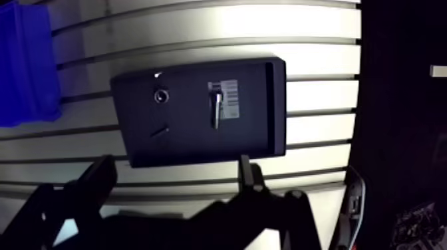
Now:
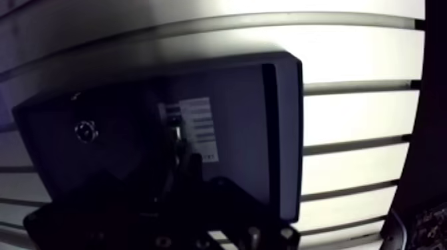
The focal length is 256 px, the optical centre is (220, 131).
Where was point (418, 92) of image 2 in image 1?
[357, 81]
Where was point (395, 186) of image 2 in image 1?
[349, 144]
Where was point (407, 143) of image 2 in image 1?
[354, 114]
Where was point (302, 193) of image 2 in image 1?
[287, 142]
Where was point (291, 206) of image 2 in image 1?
[280, 144]
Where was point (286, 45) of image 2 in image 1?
[277, 53]
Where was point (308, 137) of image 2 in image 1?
[289, 106]
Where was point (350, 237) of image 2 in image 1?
[322, 182]
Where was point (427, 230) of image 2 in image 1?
[407, 228]
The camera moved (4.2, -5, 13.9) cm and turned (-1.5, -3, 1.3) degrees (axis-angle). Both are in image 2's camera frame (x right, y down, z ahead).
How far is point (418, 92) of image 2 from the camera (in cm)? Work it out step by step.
In image 1: (357, 81)
Lens distortion: too large to triangulate
Estimated depth ≈ 16.5 cm
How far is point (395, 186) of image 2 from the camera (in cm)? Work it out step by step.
In image 1: (349, 144)
Lens distortion: too large to triangulate
Estimated depth ≈ 20.9 cm
